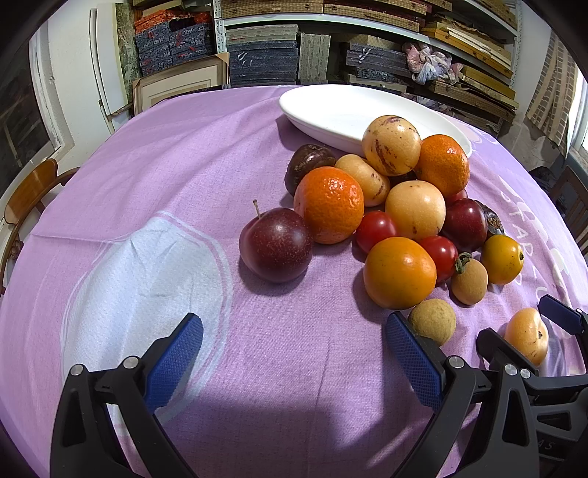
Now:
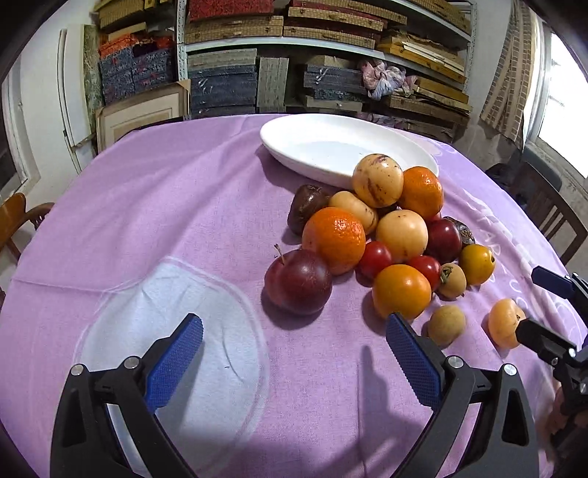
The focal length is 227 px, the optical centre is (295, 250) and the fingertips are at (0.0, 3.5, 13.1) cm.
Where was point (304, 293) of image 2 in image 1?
[270, 255]
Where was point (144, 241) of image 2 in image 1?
[148, 197]
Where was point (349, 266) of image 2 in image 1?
[341, 234]
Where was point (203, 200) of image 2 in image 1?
[210, 161]
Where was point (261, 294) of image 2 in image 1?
[241, 254]
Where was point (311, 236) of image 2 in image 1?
[300, 196]
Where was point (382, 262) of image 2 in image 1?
[383, 236]
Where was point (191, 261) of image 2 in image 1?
[183, 217]
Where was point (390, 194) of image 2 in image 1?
[401, 159]
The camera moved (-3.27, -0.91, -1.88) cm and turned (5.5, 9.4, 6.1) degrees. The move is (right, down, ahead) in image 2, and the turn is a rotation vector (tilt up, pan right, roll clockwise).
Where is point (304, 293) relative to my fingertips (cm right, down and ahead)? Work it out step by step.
Same point in image 1: (270, 255)
Lens distortion: small
Without the rotation = (270, 255) rotated by (-5.5, -9.4, -6.1) degrees = (233, 282)
Shift in x = 233 - 304 = -71 px
Pixels from centre = 233 - 295 = -62 px
Depth = (focal length * move right - pixels from centre * move ahead) / shift = (227 * (-3.27) - (-62) * (-1.88)) / (-71) = (-742.29 - 116.56) / (-71) = -858.85 / (-71) = 12.1 cm
Right of the camera = (x - centre x) * depth / focal length = (304 - 295) * 12.1 / 227 = 0.5 cm
Down from the camera = (y - centre y) * depth / focal length = (293 - 250) * 12.1 / 227 = 2.3 cm
From the fingertips = (right, down, depth) - fingertips = (0.5, 2.3, 12.1) - (0.0, 3.5, 13.1) = (0.5, -1.2, -1.0) cm
Would closing now pinch that exact spot? maybe
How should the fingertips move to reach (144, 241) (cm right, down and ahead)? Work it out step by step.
Same point in image 1: (148, 197)
Lens distortion: too large to triangulate
Estimated depth ~ 17.7 cm
Right of the camera ~ -14.0 cm
Down from the camera ~ -0.9 cm
From the fingertips = (right, down, depth) - fingertips = (-14.0, -0.9, 17.7) - (0.0, 3.5, 13.1) = (-14.0, -4.4, 4.6) cm
Would closing now pinch that exact spot? no
